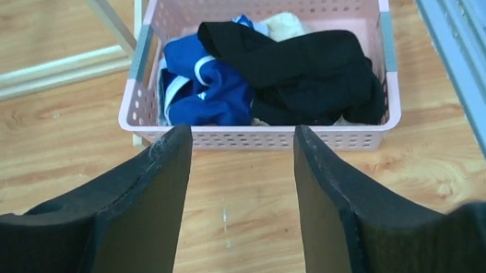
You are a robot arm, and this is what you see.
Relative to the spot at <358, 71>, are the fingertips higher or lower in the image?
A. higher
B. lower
B. lower
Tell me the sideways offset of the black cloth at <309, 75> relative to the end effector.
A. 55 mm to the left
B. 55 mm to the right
B. 55 mm to the right
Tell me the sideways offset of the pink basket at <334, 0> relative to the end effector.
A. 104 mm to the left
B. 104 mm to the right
B. 104 mm to the right
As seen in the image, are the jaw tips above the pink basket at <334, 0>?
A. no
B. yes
A. no
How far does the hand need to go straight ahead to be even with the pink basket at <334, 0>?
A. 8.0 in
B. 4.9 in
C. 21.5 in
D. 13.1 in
D. 13.1 in
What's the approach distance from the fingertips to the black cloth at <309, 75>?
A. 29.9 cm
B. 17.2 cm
B. 17.2 cm
